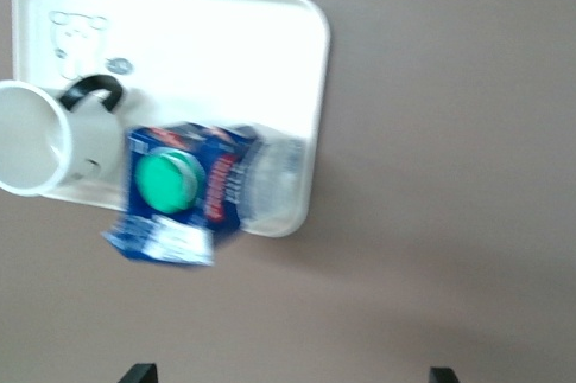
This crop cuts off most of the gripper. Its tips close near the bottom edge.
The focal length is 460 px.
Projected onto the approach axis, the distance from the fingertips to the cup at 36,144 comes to 27.6 cm.
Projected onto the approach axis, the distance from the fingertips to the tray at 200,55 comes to 28.9 cm.
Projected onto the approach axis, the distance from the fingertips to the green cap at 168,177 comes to 8.8 cm.
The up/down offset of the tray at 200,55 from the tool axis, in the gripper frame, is 17.5 cm up.
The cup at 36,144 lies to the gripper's left.
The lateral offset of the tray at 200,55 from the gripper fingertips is 10.7 cm to the left.
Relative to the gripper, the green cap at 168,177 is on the left.
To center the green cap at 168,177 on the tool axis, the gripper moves 7.3 cm to the left and 6.8 cm up.
